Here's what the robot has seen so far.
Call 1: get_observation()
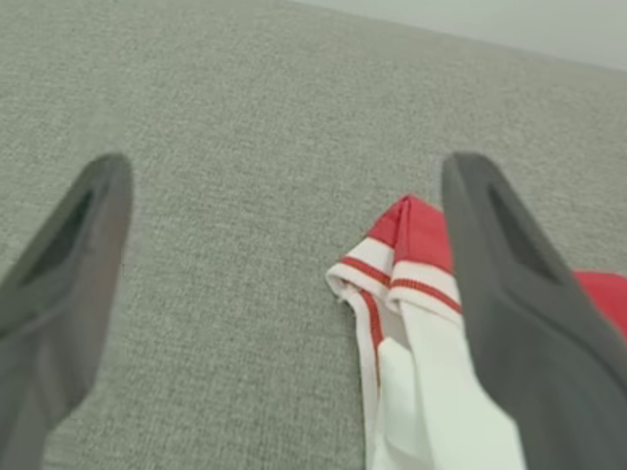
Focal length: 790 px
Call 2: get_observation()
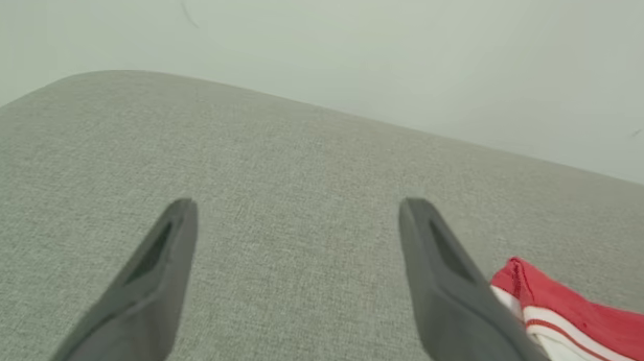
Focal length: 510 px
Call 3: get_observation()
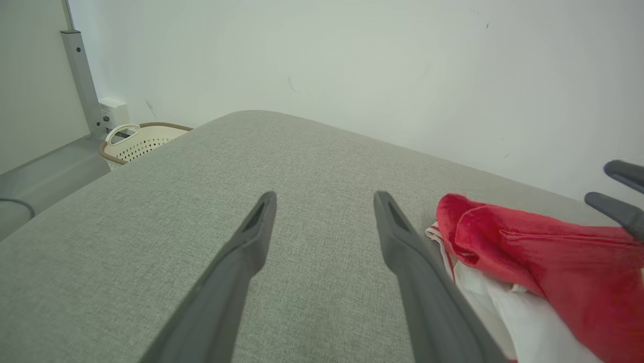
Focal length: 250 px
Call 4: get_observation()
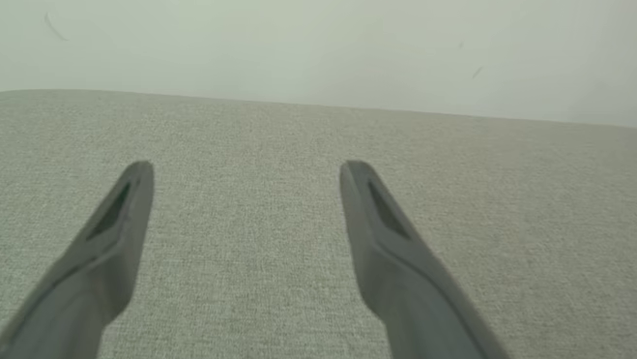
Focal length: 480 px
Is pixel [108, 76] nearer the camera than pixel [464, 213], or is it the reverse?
pixel [464, 213]
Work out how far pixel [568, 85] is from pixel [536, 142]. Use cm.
roughly 28.0cm
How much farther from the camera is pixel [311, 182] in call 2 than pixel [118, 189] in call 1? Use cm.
23.2cm
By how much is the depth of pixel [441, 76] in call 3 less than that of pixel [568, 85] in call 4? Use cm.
15.3cm
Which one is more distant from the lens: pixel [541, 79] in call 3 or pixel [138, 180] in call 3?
pixel [541, 79] in call 3
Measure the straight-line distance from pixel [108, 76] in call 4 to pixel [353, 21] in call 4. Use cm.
roughly 32.5cm
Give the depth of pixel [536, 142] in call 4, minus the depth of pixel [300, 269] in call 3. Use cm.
26.0cm
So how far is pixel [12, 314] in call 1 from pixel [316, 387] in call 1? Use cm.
roughly 15.2cm
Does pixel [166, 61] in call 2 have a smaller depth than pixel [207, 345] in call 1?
no
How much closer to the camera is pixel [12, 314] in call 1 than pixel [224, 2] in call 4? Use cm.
47.3cm
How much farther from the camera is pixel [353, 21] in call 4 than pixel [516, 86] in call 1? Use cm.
19.5cm
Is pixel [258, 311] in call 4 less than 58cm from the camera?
yes
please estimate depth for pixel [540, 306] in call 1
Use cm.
roughly 8.2cm
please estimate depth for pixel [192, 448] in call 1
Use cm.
roughly 20.8cm
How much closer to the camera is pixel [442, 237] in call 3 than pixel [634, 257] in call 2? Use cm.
10.5cm
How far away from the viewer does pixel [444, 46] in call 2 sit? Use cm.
roughly 58.8cm
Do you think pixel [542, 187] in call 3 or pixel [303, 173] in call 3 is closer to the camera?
pixel [303, 173] in call 3
